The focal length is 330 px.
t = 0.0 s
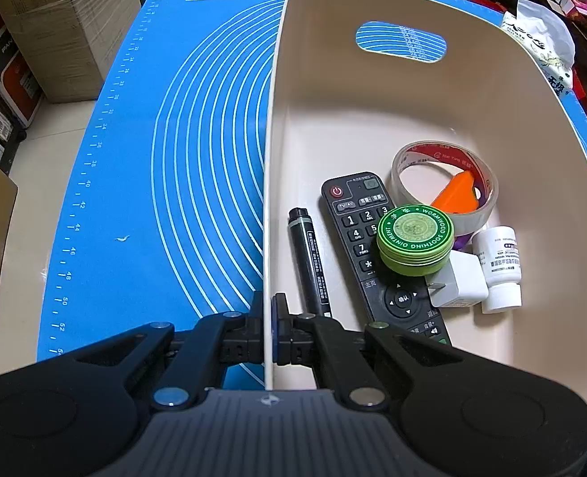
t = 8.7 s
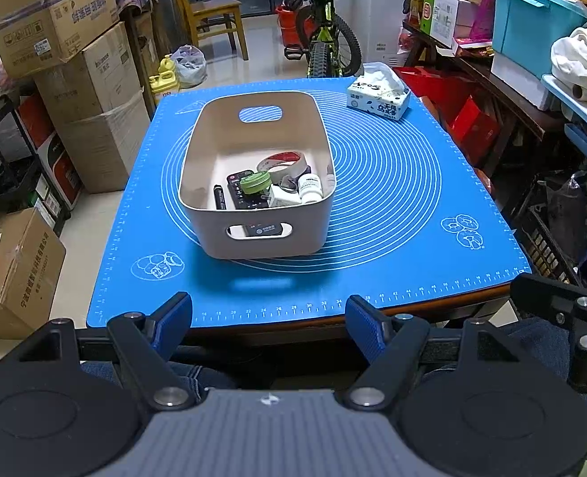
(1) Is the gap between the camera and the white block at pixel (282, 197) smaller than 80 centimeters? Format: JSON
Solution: {"answer": true}
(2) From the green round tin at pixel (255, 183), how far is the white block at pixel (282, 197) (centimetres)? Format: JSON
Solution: {"answer_cm": 4.5}
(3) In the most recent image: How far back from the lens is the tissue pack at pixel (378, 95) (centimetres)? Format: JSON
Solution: {"answer_cm": 67.7}
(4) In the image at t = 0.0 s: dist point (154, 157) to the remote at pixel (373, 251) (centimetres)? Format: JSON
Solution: {"answer_cm": 18.3}
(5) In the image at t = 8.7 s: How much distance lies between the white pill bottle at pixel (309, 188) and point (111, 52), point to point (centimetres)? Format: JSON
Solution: {"answer_cm": 102.6}
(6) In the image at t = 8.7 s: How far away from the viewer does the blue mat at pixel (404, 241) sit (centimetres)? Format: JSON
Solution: {"answer_cm": 48.7}
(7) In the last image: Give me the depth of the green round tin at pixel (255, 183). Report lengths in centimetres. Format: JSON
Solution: {"answer_cm": 49.8}
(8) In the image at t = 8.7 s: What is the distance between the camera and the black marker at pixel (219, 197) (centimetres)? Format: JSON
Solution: {"answer_cm": 53.4}
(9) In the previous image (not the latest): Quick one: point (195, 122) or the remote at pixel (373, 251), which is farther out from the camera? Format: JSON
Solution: {"answer": "point (195, 122)"}
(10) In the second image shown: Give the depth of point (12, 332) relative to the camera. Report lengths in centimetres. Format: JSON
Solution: {"answer_cm": 76.3}
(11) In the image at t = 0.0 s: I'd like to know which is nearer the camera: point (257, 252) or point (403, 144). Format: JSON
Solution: {"answer": "point (257, 252)"}
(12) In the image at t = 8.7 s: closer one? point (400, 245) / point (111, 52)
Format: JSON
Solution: {"answer": "point (400, 245)"}
